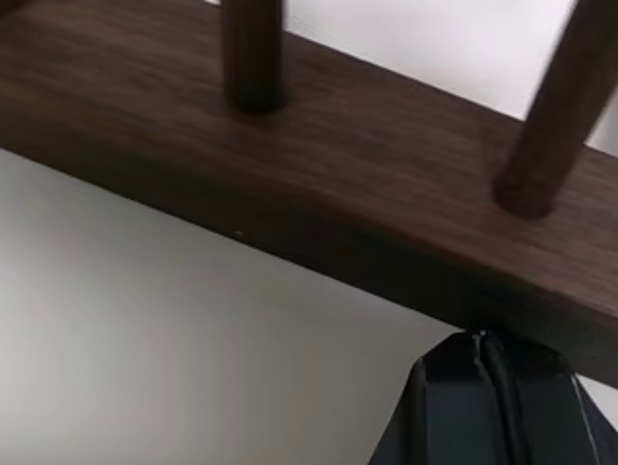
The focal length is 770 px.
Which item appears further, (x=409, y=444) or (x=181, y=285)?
(x=181, y=285)

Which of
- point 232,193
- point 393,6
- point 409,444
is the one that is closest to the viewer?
point 409,444

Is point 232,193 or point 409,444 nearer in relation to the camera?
point 409,444

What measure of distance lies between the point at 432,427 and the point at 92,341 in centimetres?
5.1

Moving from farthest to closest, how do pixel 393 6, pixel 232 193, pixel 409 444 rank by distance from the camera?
pixel 393 6, pixel 232 193, pixel 409 444

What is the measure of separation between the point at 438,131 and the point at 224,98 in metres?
0.026

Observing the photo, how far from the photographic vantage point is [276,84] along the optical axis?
93mm

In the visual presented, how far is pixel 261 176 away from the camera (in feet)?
0.304

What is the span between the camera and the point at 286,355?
0.331 ft

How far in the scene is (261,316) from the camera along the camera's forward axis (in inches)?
4.07

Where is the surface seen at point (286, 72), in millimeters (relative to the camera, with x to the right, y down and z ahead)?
(-3, -20, 99)

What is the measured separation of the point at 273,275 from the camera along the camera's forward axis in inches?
4.17

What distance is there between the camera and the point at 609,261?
87 mm

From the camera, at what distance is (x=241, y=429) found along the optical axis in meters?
0.097

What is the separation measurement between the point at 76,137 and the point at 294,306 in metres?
0.035

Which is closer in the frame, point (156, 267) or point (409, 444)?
point (409, 444)

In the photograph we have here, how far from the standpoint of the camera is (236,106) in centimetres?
9.6

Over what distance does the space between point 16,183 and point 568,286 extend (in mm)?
75

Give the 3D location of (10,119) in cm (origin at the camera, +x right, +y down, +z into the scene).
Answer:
(-3.8, -1.4, 10.5)

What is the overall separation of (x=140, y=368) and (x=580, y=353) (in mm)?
56

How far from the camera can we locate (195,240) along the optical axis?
0.108 metres

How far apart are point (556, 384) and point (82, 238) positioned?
6.6cm

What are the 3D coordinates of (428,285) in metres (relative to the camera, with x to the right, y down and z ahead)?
(0.015, 0.007, 0.095)
